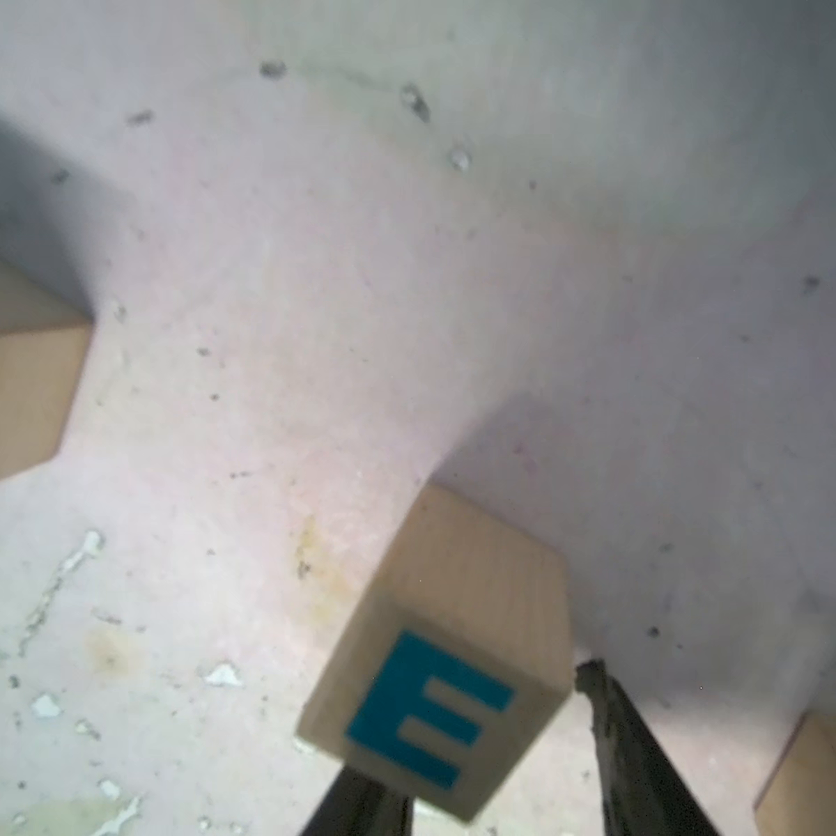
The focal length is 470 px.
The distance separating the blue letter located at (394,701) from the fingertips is 0.042 meters.
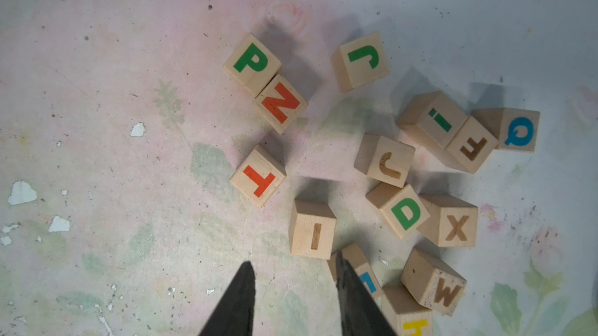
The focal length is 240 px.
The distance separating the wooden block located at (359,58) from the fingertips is 0.130 meters.
